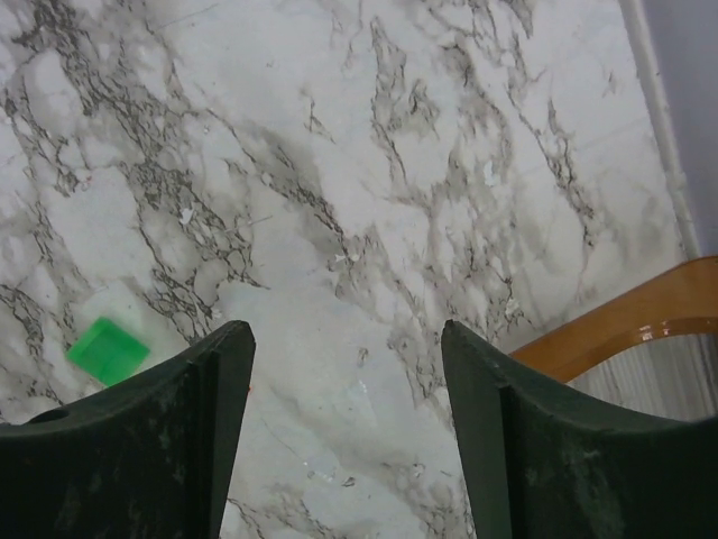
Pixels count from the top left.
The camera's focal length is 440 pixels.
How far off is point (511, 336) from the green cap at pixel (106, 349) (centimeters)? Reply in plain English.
In the real scene, the green cap at pixel (106, 349) and point (511, 336) are separated by 23.8 cm, point to point.
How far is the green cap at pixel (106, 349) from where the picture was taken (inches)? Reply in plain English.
From the lens, the green cap at pixel (106, 349) is about 8.6 in away.
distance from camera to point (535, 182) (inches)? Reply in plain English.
In camera coordinates, point (535, 182) has a depth of 11.1 in.
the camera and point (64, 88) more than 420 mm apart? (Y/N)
N.
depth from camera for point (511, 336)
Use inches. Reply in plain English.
In camera coordinates, point (511, 336) has a depth of 11.4 in.
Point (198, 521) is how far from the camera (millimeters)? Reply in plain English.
Point (198, 521) has a depth from the camera of 99 mm.
